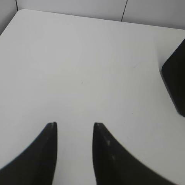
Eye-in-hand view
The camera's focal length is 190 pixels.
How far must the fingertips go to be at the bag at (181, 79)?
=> roughly 37.2 cm
